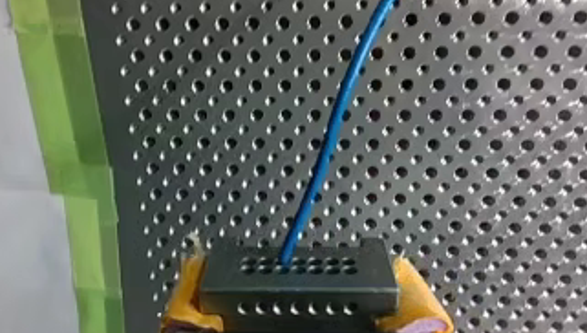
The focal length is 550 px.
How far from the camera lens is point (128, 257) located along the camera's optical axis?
0.434 m

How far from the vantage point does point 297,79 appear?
37.1 centimetres

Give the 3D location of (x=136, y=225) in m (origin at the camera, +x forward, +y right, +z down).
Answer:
(0.423, -0.122, 0.046)

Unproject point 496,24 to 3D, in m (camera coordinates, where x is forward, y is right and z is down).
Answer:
(0.345, 0.125, -0.087)

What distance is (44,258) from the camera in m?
0.447

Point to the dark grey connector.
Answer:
(298, 279)

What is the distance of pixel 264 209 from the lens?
0.406 meters

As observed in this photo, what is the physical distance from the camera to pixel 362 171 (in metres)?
0.387

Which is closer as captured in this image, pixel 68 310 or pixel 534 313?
pixel 534 313

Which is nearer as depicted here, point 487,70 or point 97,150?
point 487,70

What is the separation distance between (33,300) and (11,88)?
0.604 ft

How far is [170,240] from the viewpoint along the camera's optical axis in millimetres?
424

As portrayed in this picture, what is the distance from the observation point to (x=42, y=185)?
0.421 metres

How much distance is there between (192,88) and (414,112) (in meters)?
0.151

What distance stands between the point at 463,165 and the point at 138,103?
0.230m

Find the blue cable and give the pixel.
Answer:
(331, 136)

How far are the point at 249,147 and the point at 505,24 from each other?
18.3 centimetres

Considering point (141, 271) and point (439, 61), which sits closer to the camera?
point (439, 61)

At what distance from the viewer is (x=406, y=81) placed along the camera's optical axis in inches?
14.46
